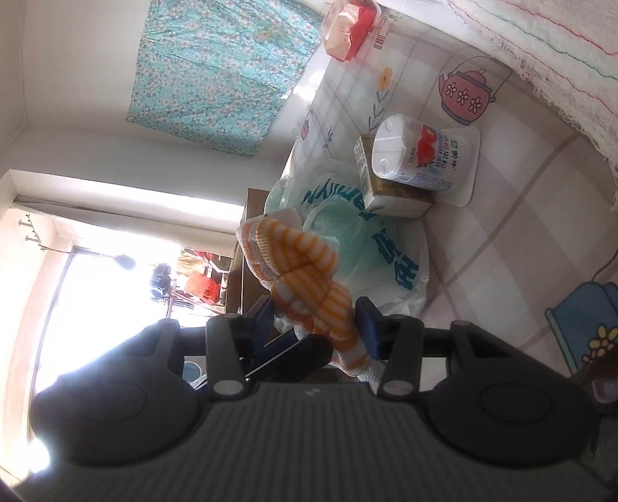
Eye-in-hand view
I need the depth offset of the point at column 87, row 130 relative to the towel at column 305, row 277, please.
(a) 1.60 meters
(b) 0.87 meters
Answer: a
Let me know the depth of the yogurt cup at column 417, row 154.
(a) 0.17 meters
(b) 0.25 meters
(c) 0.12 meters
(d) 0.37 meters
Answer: a
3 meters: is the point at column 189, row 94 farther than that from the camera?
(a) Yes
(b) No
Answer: b
